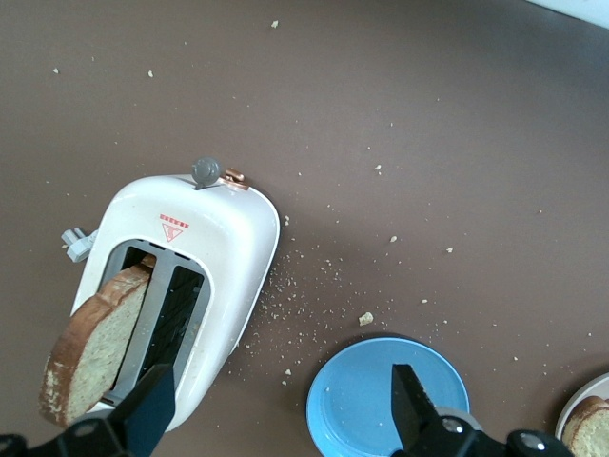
> Please find the distance between the slice and the gripper's fingertips.
around 16.3cm
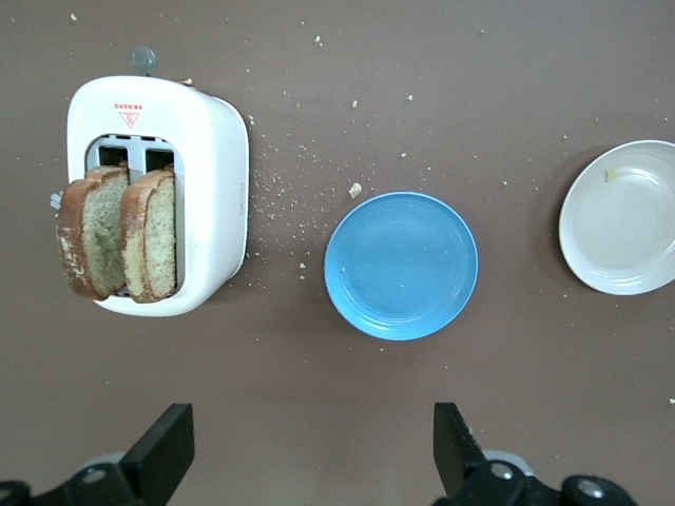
> Please find the distance between the toaster at <211, 178> and the gripper's fingertips.
around 27.4cm
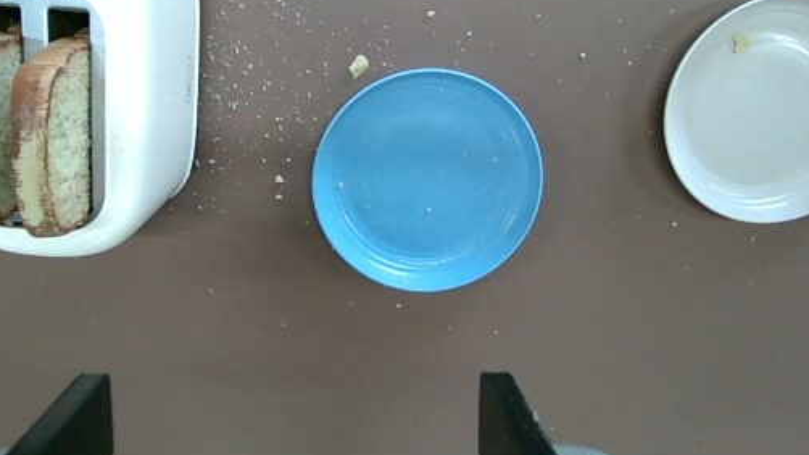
> Please find the distance between the white toaster and the gripper's fingertips.
around 28.3cm
